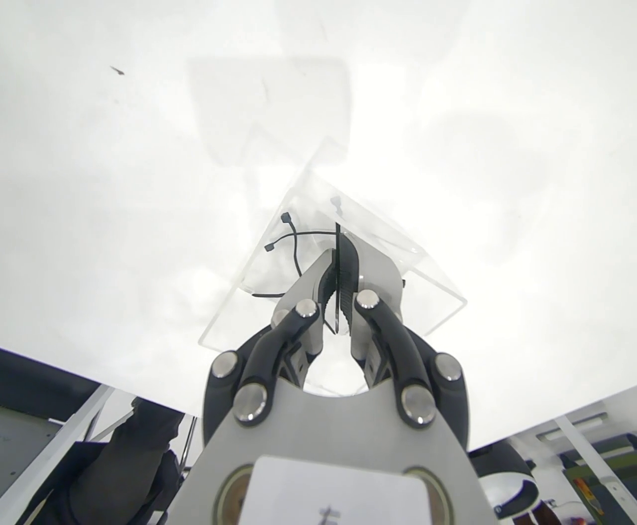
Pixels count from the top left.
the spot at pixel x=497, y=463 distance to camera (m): 1.438
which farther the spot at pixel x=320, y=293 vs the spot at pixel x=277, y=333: spot at pixel x=320, y=293
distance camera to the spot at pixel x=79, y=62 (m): 0.088
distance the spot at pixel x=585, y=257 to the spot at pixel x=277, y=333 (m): 0.185
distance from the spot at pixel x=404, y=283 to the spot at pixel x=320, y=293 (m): 0.067
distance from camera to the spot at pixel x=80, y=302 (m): 0.148
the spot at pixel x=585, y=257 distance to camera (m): 0.137
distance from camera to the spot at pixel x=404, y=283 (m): 0.141
